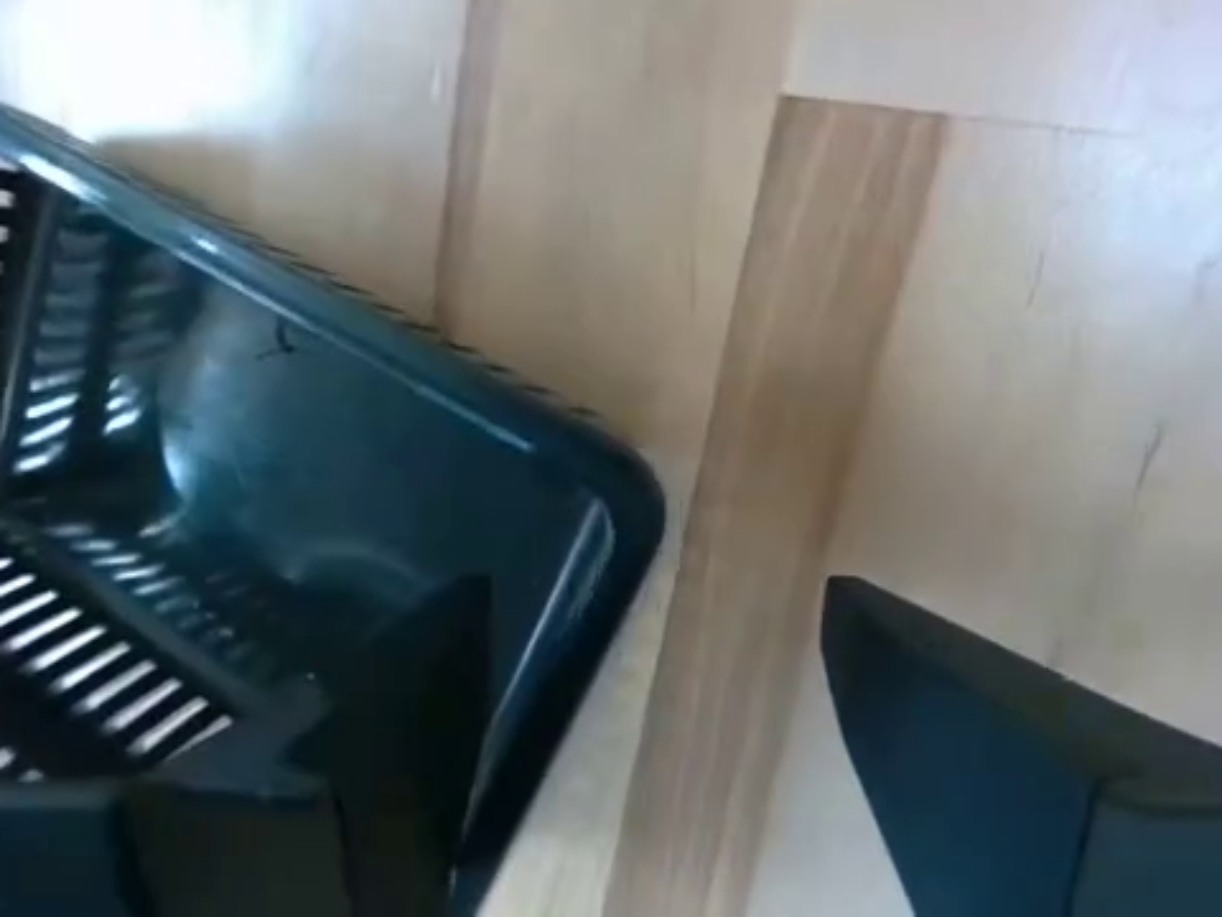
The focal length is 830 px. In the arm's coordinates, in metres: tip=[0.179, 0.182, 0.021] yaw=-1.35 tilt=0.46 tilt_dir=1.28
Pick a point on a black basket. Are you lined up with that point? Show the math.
Black basket: pixel (138, 469)
Spot straight below the gripper: (714, 563)
Gap right in the image ≈ -0.124 m
Gap up in the image ≈ 0.010 m
Image right, in the arm's axes = (cos(yaw), sin(yaw)) = (cos(-1.35), sin(-1.35)) = (0.219, -0.976)
Image up, in the arm's axes = (-sin(yaw), cos(yaw)) = (0.976, 0.219)
Move = gap right × image right + gap up × image up = -0.124 × (0.219, -0.976) + 0.010 × (0.976, 0.219) = (-0.017, 0.123) m
Target = tip + move = (0.179, 0.182) + (-0.017, 0.123) = (0.162, 0.305) m
Distance to move = √((-0.017)² + 0.123²) = 0.124 m
Lined up (within 0.02 m)? 0.124 ≥ 0.02, so no
